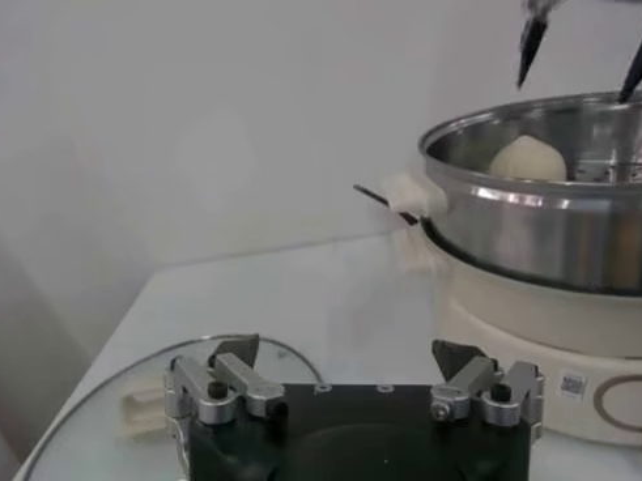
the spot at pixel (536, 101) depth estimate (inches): 17.7
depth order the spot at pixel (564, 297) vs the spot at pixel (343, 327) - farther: spot at pixel (343, 327)
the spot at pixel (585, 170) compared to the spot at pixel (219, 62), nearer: spot at pixel (585, 170)
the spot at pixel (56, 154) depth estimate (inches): 25.5
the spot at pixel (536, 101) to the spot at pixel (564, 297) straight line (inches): 10.6
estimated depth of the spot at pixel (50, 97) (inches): 24.2
